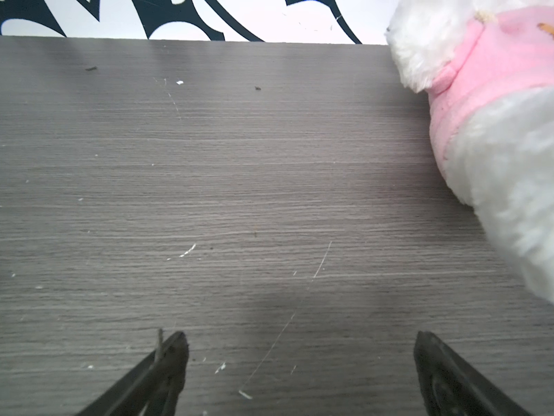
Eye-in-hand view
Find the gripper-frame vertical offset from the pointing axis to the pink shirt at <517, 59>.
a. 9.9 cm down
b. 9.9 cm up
b. 9.9 cm up
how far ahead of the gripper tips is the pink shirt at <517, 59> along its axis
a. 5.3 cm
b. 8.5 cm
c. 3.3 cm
b. 8.5 cm
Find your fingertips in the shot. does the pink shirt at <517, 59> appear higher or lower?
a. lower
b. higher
b. higher
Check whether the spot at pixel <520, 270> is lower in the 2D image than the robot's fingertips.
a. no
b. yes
a. no
